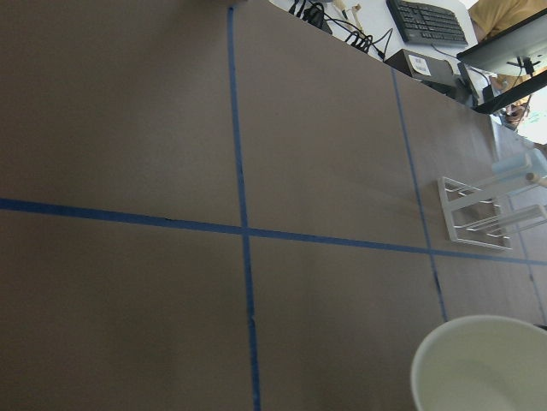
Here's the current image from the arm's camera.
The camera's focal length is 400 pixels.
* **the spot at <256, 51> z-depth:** 60.3 cm
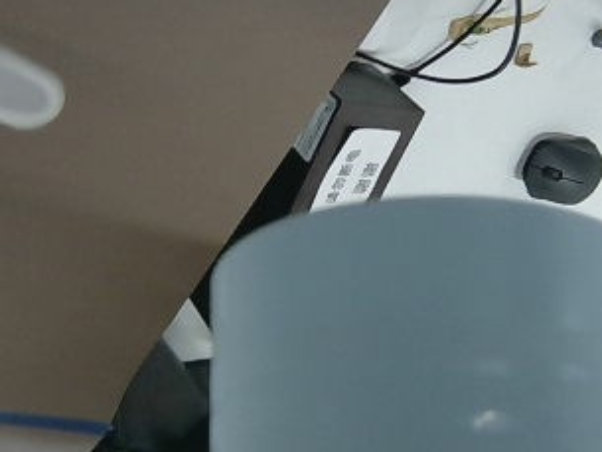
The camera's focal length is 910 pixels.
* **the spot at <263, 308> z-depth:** 14.1 cm
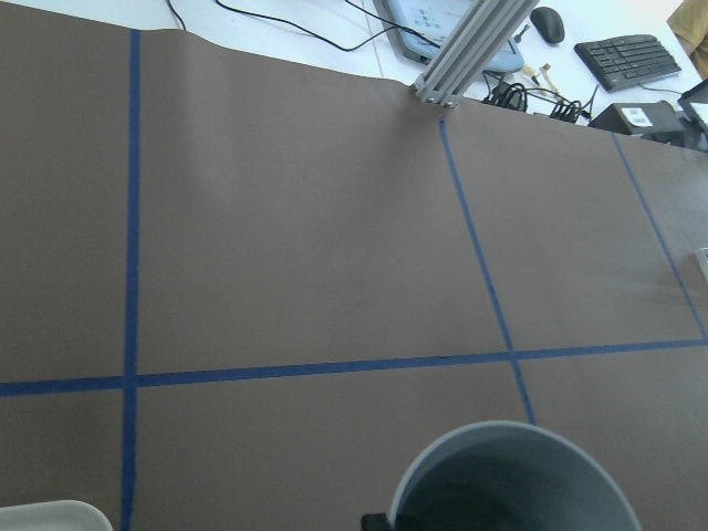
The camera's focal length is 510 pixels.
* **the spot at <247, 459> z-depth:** 41.4 cm
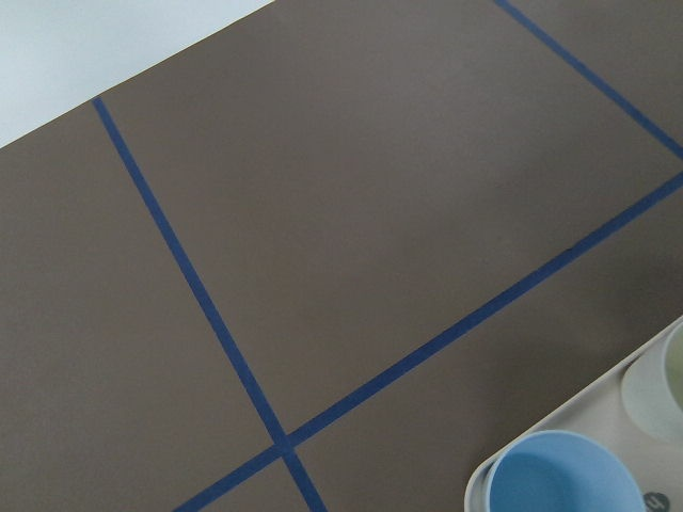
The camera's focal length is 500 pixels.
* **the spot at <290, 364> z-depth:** 37.7 cm
